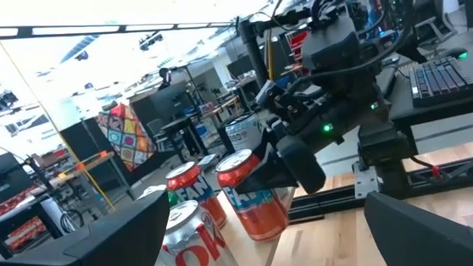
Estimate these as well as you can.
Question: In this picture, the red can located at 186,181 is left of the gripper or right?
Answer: left

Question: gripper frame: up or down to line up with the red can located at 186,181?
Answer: down

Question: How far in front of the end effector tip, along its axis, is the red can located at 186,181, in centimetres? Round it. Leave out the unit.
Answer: 31

